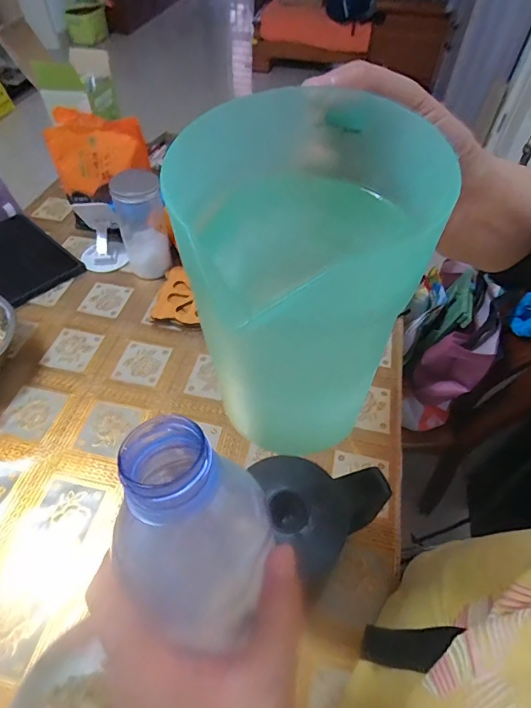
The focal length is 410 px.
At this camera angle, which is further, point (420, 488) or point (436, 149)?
point (420, 488)

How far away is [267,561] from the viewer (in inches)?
6.50

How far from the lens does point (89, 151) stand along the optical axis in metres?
0.80

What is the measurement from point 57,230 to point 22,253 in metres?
0.10

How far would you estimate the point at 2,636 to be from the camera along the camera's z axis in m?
0.43

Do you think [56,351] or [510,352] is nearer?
[56,351]

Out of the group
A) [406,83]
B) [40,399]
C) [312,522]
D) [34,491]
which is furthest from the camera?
[40,399]

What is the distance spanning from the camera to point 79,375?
652mm

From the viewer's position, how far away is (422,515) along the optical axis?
4.168 ft

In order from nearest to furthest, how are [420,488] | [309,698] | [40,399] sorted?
[309,698], [40,399], [420,488]

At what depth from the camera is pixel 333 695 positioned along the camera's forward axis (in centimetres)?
42.6

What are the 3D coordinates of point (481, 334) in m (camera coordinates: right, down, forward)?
(0.435, -0.039, 0.830)

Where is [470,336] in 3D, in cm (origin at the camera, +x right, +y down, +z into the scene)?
(41.5, -3.6, 83.6)

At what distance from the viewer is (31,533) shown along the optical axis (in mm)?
505

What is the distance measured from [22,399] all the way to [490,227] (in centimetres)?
65.0

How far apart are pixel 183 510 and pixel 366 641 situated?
0.38 m

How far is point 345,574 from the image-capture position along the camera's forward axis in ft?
1.59

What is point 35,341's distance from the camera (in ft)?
2.31

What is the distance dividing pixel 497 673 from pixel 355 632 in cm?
28.0

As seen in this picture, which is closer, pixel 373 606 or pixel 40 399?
pixel 373 606

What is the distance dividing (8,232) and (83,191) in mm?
175

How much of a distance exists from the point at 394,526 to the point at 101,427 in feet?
1.39

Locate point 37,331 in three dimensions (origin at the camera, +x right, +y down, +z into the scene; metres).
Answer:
(-0.395, -0.039, 0.714)
